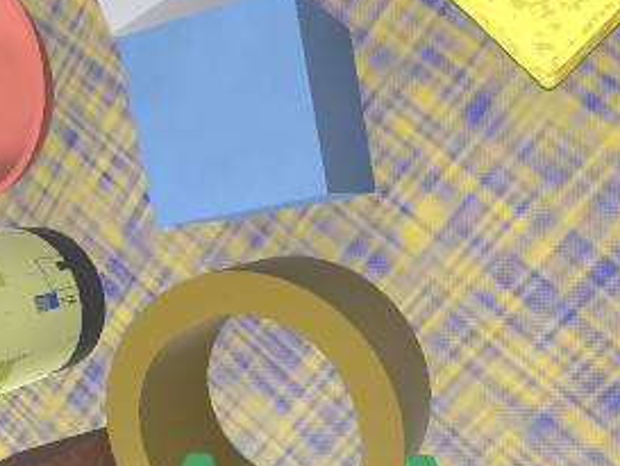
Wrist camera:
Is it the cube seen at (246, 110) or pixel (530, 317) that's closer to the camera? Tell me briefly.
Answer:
The nearer one is the cube seen at (246, 110).
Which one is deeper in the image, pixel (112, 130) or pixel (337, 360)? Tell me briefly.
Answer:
I think pixel (112, 130).
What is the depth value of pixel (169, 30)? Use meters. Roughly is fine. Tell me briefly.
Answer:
0.19 m from the camera.
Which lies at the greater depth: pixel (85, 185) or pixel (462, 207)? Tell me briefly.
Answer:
I'd go with pixel (85, 185).
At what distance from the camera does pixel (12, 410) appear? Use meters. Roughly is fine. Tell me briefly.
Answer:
Looks like 0.29 m.
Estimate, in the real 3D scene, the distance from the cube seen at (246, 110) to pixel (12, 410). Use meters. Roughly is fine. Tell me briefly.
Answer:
Around 0.20 m.
